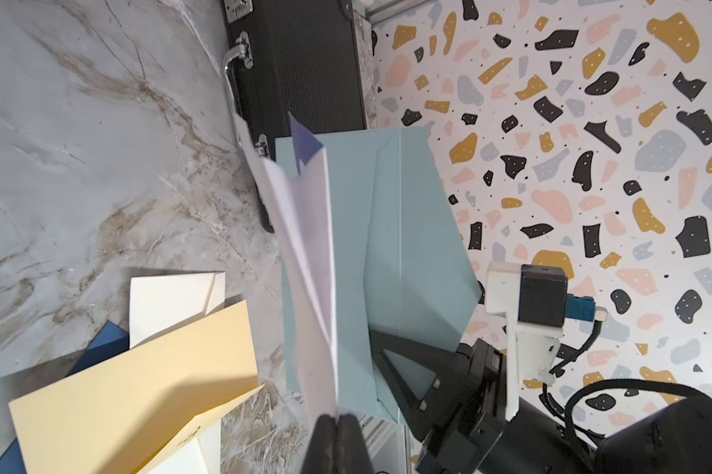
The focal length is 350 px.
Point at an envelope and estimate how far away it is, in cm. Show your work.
Pixel: (106, 423)
Opposite edges: (116, 356), (163, 462)
Size in the image = √((163 - 116)² + (462 - 356)²) = 116 px
Physical size ≈ 10.0 cm
Depth = focal length × physical size / size in the image = 350 × 10.0 / 116 = 30.2 cm
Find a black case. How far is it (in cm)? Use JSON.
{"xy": [281, 9], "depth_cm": 39.1}
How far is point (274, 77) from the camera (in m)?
0.384
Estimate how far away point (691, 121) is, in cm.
49.0
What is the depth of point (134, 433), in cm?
31.2
